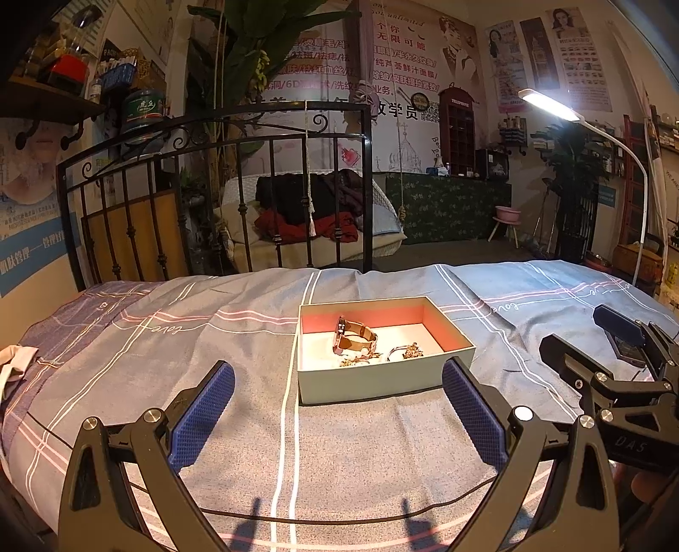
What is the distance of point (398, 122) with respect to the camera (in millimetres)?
2450

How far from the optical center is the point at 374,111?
204.5cm

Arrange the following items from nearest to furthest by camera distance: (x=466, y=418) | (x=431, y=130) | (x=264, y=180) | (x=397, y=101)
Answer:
(x=466, y=418), (x=264, y=180), (x=397, y=101), (x=431, y=130)

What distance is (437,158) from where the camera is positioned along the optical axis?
2712mm

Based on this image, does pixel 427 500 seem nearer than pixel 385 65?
Yes

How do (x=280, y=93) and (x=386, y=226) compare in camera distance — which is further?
(x=280, y=93)

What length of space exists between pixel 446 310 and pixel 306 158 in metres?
0.681

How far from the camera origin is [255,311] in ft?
1.392

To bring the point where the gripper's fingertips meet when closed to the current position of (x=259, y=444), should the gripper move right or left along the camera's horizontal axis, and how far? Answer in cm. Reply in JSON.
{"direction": "left", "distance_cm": 7.2}

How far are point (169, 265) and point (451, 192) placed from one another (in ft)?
8.702

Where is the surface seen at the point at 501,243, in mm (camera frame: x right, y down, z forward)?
(1927, -498, 2627)

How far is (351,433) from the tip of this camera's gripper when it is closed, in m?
0.136

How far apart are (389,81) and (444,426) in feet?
10.483

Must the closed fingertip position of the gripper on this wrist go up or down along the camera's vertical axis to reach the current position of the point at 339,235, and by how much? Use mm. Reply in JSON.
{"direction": "up", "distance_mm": 222}

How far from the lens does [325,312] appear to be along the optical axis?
0.381m

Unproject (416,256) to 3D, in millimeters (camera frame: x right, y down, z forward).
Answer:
(689, -262, 2249)

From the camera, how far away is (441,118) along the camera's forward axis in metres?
2.518

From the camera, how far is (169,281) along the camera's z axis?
55.3cm

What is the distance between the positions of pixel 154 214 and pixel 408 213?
2222 millimetres

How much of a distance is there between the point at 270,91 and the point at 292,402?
2759 millimetres

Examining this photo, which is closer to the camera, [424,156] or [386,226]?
[386,226]

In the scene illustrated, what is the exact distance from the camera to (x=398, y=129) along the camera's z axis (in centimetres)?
247.9

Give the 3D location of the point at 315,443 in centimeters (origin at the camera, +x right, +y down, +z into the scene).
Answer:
(-2.1, 14.3, 20.5)

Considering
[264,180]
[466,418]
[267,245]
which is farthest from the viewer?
[264,180]

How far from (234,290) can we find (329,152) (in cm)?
233.0

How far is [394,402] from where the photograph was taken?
9.94 inches

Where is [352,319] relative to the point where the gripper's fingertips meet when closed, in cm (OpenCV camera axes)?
(2.0, 1.5, 25.9)
